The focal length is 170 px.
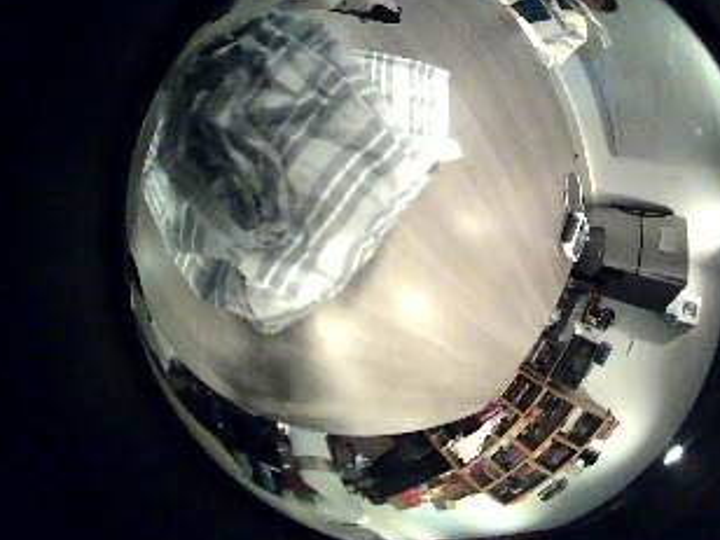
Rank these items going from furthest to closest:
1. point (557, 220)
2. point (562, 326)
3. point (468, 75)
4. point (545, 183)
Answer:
point (562, 326)
point (557, 220)
point (545, 183)
point (468, 75)

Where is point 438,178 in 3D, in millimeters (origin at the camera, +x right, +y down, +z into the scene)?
(96, -121, 195)

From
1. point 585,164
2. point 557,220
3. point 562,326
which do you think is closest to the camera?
point 557,220

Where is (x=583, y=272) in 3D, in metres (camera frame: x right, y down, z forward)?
(1.629, 0.142, 0.610)

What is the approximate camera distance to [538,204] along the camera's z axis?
236 mm

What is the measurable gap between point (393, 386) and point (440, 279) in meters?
0.222

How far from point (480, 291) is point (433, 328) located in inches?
4.43

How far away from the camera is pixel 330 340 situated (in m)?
0.248

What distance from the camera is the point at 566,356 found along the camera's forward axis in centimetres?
84.3

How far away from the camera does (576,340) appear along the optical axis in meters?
0.793

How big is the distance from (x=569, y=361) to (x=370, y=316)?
83.71 inches

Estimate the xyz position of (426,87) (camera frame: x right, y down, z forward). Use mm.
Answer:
(61, -242, 145)

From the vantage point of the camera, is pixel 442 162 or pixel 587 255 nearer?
pixel 442 162

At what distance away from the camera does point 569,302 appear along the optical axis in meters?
1.067

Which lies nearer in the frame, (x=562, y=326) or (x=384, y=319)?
(x=384, y=319)

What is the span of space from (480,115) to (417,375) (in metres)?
0.481

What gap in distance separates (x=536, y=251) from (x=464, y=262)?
0.854ft

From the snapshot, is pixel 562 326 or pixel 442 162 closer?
pixel 442 162

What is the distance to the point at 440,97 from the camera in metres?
0.151

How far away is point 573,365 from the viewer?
73.3cm

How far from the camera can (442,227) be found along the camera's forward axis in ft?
0.723

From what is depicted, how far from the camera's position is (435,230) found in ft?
0.720

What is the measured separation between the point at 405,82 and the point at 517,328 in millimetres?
615
